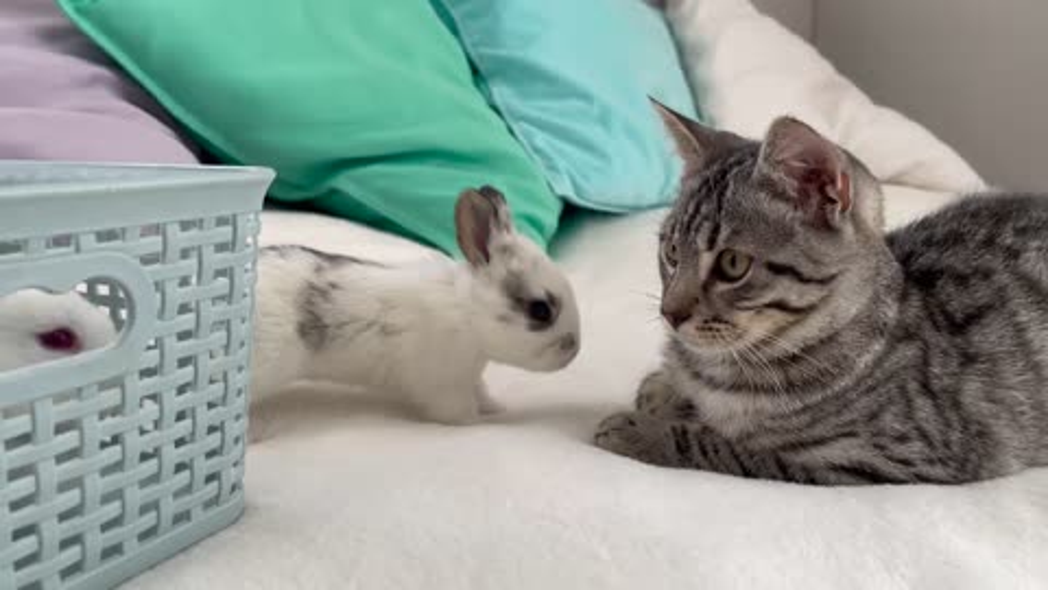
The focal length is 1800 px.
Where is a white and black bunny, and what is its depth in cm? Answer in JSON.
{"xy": [418, 317], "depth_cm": 84.4}
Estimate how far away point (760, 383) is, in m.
0.803
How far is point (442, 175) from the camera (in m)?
1.056
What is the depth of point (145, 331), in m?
0.624
